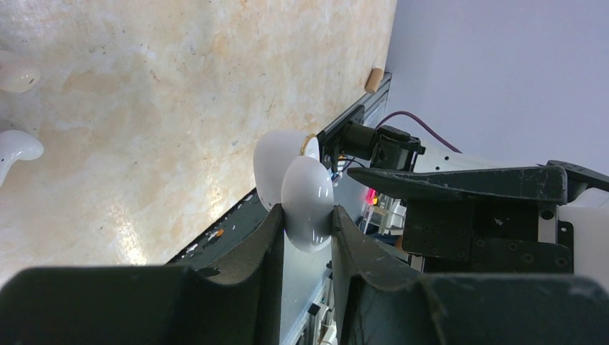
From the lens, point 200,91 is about 0.26 m away.
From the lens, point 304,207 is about 0.13 m away.
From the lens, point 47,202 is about 0.18 m away.
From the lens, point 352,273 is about 0.08 m away.
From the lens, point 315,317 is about 0.81 m away.
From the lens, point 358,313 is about 0.07 m away.
